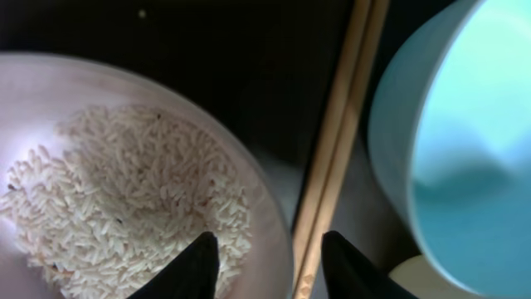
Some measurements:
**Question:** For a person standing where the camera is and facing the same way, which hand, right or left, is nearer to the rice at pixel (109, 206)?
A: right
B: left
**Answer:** B

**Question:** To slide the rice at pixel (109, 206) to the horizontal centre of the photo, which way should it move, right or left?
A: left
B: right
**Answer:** B

